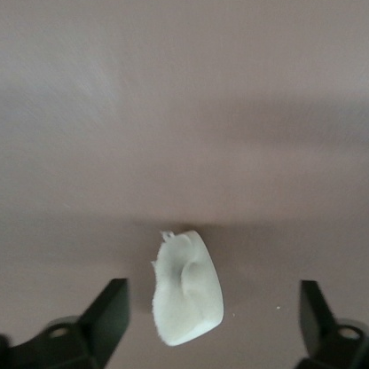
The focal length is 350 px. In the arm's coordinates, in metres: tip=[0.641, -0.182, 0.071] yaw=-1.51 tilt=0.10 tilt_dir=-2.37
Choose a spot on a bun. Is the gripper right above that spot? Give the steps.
Bun: at (185, 288)
Where the gripper would land: (212, 245)
Gap right in the image ≈ -0.017 m
Gap up in the image ≈ -0.016 m
Image right, in the arm's axes = (cos(yaw), sin(yaw)) = (cos(-1.51), sin(-1.51)) = (0.061, -0.998)
Image up, in the arm's axes = (-sin(yaw), cos(yaw)) = (0.998, 0.061)
Move = gap right * image right + gap up * image up = -0.017 * (0.061, -0.998) + (-0.016) * (0.998, 0.061) = (-0.017, 0.016) m
New position = tip + move = (0.641, -0.182) + (-0.017, 0.016) = (0.624, -0.166) m
Length of the move = sqrt((-0.017)^2 + 0.016^2) = 0.023 m
Lined up (within 0.02 m)? 0.023 >= 0.02, so no
